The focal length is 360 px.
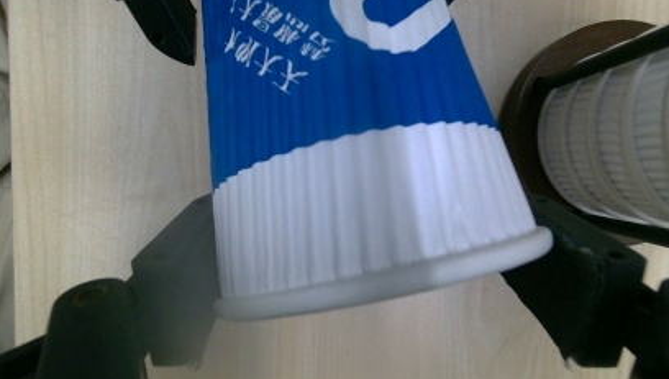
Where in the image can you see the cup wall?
(356, 196)

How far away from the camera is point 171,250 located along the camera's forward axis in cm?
6.4

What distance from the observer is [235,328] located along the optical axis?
178 mm

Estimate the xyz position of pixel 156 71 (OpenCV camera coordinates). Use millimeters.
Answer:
(-84, -56, 167)

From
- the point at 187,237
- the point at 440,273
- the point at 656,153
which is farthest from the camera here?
the point at 656,153

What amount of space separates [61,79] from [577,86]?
0.750 feet

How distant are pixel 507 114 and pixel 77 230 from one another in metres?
0.215

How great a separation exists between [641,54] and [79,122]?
226mm

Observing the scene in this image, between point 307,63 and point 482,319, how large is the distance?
0.177 m

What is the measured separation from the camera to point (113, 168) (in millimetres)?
169

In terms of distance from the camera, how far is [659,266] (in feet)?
0.612

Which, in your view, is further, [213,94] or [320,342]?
[320,342]

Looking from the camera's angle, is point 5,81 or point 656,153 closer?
point 656,153

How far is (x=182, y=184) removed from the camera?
171 mm

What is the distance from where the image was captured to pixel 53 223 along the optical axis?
170mm

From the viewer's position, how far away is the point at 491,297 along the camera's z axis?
18.3 cm

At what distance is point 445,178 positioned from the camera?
0.050m

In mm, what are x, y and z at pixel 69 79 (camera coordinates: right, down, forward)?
(-125, -52, 166)
